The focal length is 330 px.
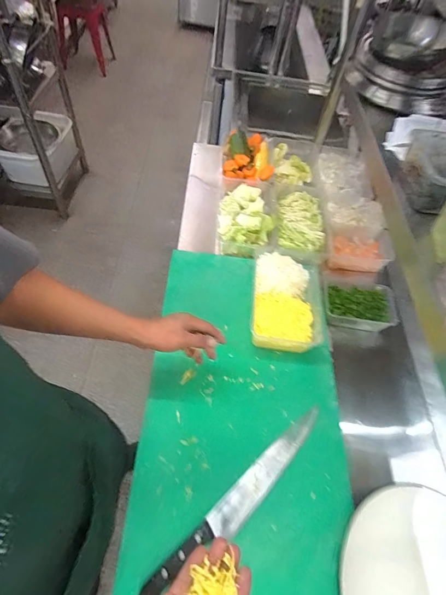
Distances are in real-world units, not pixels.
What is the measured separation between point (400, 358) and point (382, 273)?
25.9 cm

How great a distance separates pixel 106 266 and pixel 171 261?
1185mm

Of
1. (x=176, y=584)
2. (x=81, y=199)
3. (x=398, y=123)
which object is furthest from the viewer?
(x=81, y=199)

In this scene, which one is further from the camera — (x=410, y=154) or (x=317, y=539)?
(x=410, y=154)

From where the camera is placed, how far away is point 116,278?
1.863m

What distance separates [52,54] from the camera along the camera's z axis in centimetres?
169.1

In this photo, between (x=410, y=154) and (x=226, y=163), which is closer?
(x=410, y=154)

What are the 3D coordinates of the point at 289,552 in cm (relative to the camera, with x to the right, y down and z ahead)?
(11.0, 42.4, 54.6)

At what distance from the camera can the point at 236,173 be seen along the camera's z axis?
1.028 m

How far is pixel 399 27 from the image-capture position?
835 millimetres

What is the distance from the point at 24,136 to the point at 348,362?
1.806 m

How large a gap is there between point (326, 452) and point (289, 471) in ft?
0.273

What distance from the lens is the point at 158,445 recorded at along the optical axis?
0.616 m

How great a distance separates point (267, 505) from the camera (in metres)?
0.582

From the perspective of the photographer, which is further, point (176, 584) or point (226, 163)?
point (226, 163)

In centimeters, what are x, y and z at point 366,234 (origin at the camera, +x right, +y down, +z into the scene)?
(41.3, -18.2, 94.4)

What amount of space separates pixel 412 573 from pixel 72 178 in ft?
7.859

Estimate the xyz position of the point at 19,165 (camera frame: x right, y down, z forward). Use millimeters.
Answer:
(-1057, -685, 1703)

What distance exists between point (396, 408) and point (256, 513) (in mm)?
410

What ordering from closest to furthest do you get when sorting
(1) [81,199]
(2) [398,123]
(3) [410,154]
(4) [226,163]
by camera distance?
1. (3) [410,154]
2. (2) [398,123]
3. (4) [226,163]
4. (1) [81,199]

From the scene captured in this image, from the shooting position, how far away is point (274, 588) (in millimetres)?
515

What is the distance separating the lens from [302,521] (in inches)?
22.61

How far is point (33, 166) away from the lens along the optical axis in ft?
5.583
